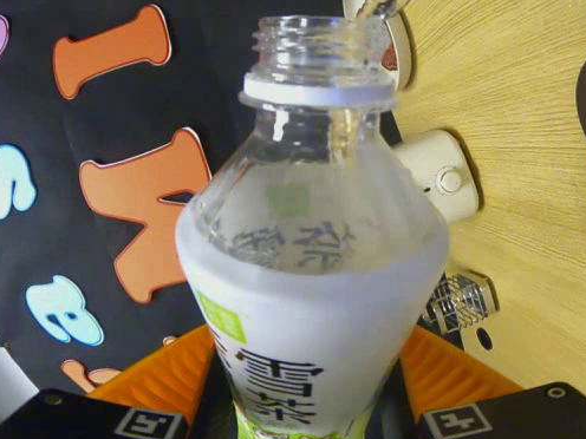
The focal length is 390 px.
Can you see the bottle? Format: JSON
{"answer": true}
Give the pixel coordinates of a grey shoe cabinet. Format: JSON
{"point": null}
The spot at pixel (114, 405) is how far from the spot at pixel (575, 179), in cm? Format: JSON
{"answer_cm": 32.7}
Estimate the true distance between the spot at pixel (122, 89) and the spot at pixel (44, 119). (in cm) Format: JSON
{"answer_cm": 23.3}
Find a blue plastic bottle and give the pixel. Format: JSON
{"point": null}
